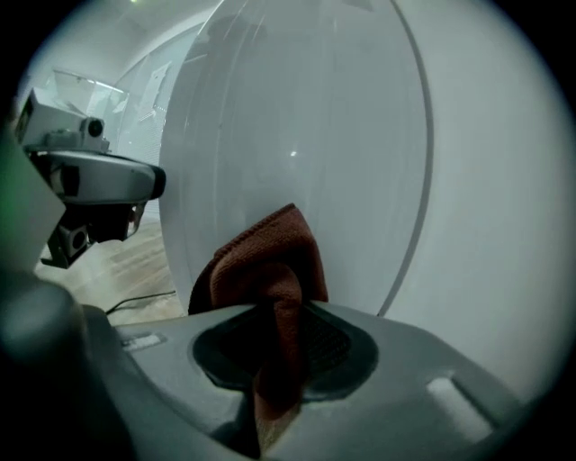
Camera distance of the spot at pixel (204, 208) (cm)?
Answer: 12.3 centimetres
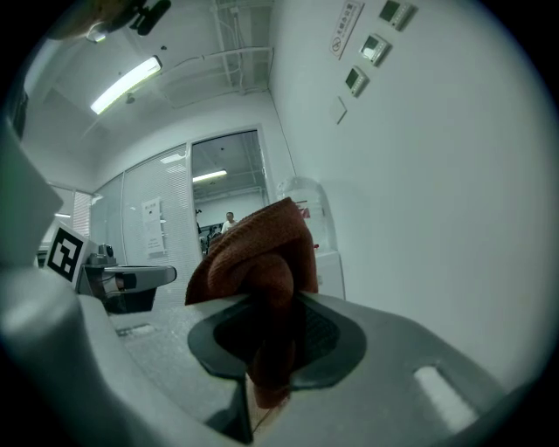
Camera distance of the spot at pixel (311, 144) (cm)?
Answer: 75.7 centimetres
